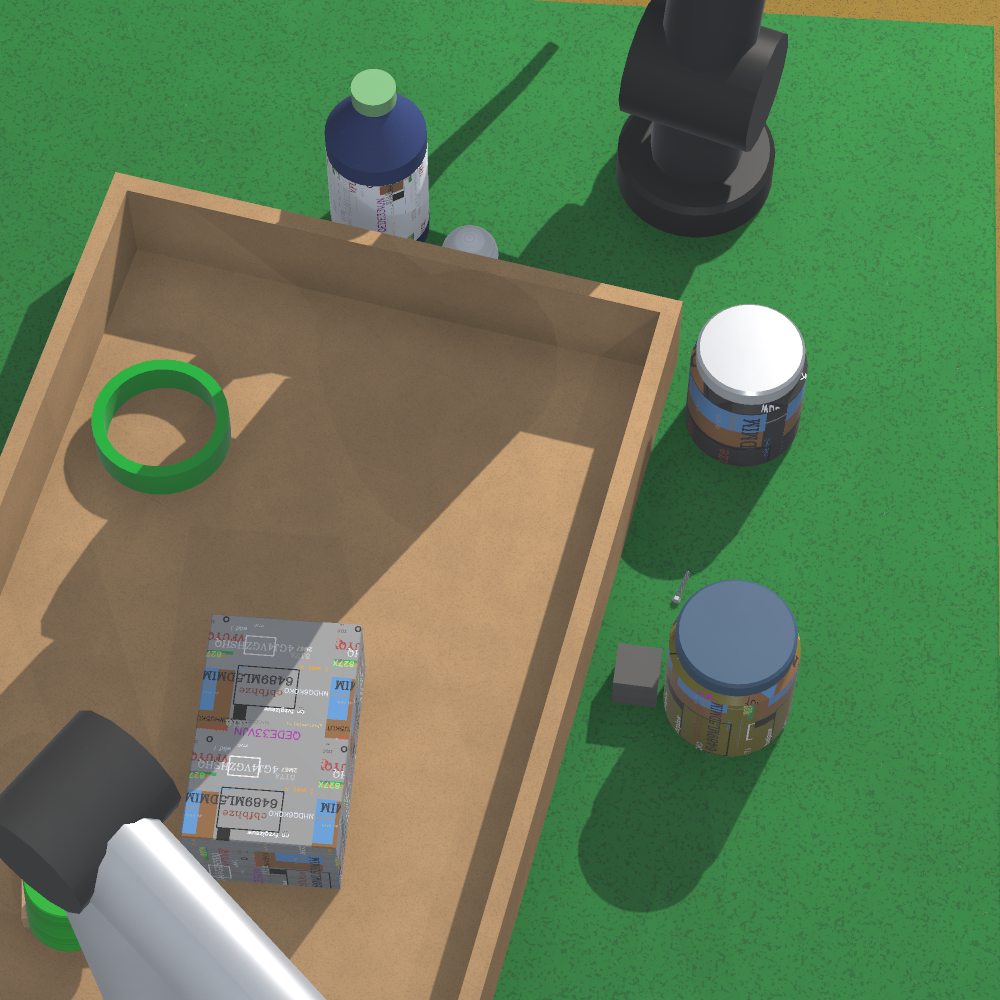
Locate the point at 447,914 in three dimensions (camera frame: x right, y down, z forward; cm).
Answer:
(-3.3, 25.9, 200.1)

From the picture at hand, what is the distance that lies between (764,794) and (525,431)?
30.8 centimetres

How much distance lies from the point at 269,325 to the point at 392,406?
0.355 feet

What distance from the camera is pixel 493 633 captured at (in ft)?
6.883

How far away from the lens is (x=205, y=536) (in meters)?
2.133

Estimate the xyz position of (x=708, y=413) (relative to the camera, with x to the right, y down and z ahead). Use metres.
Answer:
(0.138, -0.057, 2.118)

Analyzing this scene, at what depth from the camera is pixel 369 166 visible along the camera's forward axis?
2.145 metres

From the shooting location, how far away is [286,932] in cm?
199.5

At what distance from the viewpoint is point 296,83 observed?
2322 mm

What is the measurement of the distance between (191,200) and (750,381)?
1.330ft

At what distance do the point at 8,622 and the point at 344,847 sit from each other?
0.278 meters

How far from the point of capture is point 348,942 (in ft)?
6.533

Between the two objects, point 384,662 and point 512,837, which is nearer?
point 512,837

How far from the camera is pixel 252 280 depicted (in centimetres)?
223.4

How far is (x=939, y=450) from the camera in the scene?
7.122 ft

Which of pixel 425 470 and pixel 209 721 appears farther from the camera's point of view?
pixel 425 470

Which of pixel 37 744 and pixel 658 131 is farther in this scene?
pixel 658 131
